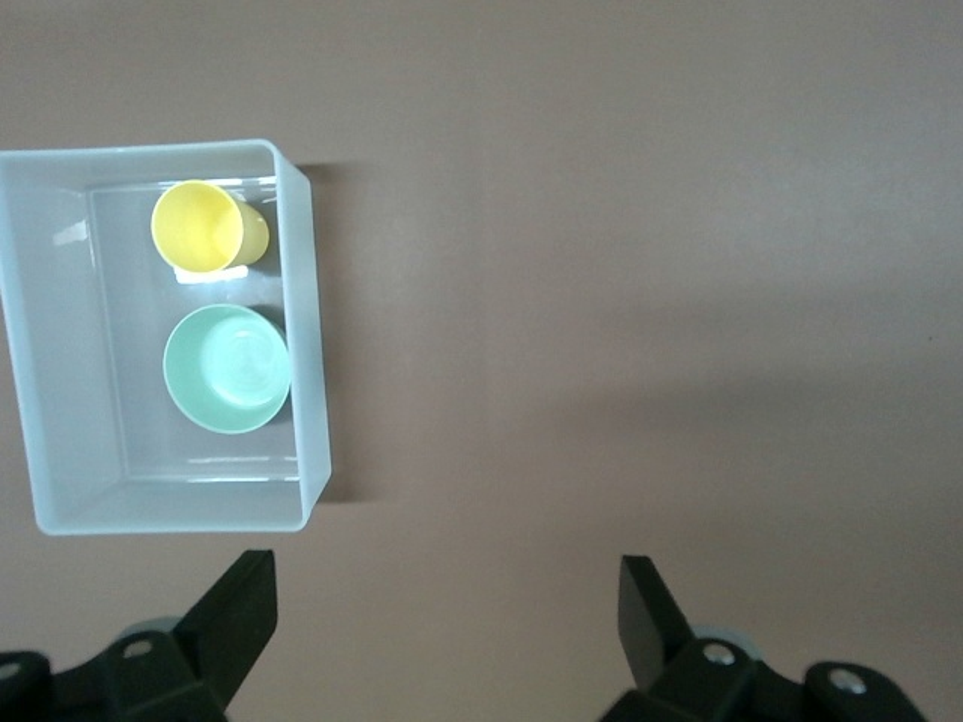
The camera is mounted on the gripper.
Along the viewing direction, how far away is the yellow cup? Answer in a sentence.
The estimated depth of the yellow cup from the camera is 20.8 inches.

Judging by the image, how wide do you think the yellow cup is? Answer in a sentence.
The real width of the yellow cup is roughly 3.7 inches.

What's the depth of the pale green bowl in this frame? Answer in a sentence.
The z-distance from the camera to the pale green bowl is 22.7 inches.

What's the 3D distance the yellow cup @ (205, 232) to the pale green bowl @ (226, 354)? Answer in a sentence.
distance from the yellow cup @ (205, 232) to the pale green bowl @ (226, 354) is roughly 4.7 inches

